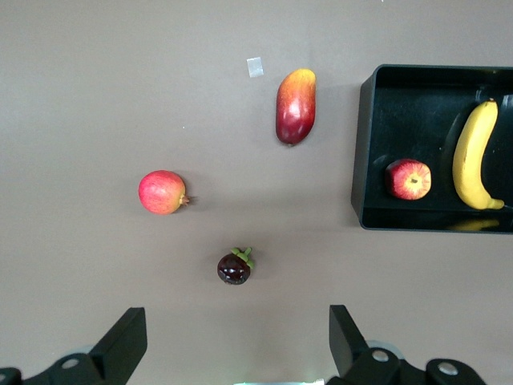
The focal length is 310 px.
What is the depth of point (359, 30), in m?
0.508
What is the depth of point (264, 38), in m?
0.516
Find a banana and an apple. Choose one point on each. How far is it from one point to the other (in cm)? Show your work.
Banana: pixel (479, 124), depth ≈ 50.2 cm
Apple: pixel (406, 176), depth ≈ 49.8 cm
Difference in the image plane ≈ 14.8 cm
Depth difference = 50.2 - 49.8 = 0.4 cm
Straight-line distance = √(difference in the image plane² + depth difference²) = √(14.8² + 0.4²) = 14.8 cm
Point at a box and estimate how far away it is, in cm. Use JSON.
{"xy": [415, 107], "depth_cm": 53.3}
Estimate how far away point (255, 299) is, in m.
0.624
